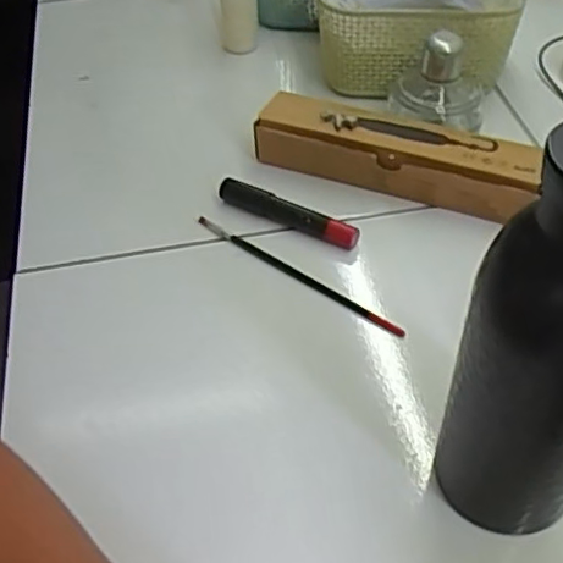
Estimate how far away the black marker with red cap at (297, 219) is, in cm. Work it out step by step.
Edge pixels: (219, 187), (357, 241)
Physical size across the view: about 10.6 cm
Size in pixels = sqrt((357 - 219)^2 + (241 - 187)^2) = 148 px
Focal length: about 730 px
Depth = focal length * physical size / size in pixels = 730 * 10.6 / 148 = 52.3 cm
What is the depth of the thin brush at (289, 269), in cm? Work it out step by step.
Edge pixels: (197, 219), (405, 337)
Physical size across the view: about 16.0 cm
Size in pixels = sqrt((405 - 197)^2 + (337 - 219)^2) = 239 px
Depth = focal length * physical size / size in pixels = 730 * 16.0 / 239 = 48.9 cm
